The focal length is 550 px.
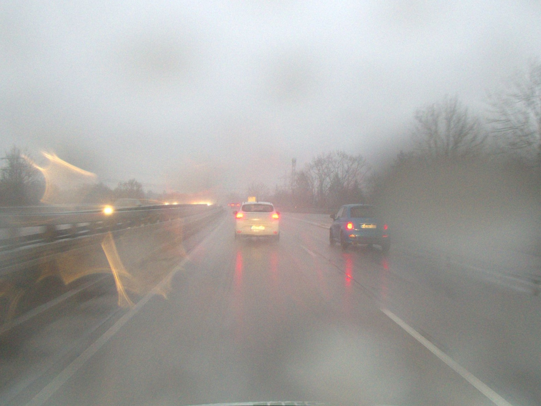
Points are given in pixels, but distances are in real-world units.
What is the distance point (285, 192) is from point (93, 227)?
816 centimetres

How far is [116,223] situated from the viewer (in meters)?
14.2

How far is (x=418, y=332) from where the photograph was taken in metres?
6.58

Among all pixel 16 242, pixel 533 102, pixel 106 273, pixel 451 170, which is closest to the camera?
pixel 16 242

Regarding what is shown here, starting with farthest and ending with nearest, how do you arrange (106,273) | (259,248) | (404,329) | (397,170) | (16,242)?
(259,248), (397,170), (106,273), (16,242), (404,329)

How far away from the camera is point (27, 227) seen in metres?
8.49

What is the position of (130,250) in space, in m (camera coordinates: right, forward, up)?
(-3.84, 14.93, -1.24)

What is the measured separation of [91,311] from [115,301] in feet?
2.12

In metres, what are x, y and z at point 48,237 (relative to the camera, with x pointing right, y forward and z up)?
(-4.03, 9.92, -0.59)

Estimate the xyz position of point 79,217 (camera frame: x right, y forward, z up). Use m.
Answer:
(-3.84, 10.97, -0.27)

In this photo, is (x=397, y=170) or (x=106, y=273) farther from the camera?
(x=397, y=170)

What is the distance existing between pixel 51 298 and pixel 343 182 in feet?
35.5

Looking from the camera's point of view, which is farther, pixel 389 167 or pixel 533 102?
pixel 533 102

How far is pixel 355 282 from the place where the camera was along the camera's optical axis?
17.0m

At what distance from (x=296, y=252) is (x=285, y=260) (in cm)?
51

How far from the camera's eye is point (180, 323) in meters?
6.97

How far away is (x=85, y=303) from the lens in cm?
826

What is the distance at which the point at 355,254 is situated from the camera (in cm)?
1699

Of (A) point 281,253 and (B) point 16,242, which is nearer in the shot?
(B) point 16,242

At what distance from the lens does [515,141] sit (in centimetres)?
2546

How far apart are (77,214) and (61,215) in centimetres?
118

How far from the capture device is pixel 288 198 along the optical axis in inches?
777

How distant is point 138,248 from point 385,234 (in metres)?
7.50
